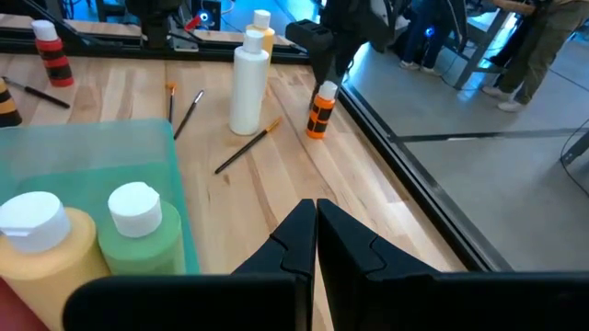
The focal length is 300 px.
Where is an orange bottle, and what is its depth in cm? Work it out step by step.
Location: (324, 102)
Edge pixels: (312, 137), (331, 82)
Size in pixels = √((331 - 312)² + (137 - 82)²) = 58 px
Actual size ≈ 10.1 cm
Distance = focal length · actual size / size in pixels = 300 · 10.1 / 58 = 52.2 cm
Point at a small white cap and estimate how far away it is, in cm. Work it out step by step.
Location: (35, 225)
Edge pixels: (20, 195), (47, 249)
Size in pixels = √((47 - 20)² + (249 - 195)²) = 60 px
Actual size ≈ 3.3 cm
Distance = focal length · actual size / size in pixels = 300 · 3.3 / 60 = 16.5 cm
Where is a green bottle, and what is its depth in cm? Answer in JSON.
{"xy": [140, 237], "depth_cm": 18.3}
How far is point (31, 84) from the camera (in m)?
0.495
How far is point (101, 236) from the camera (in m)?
0.183
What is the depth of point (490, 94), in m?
3.128
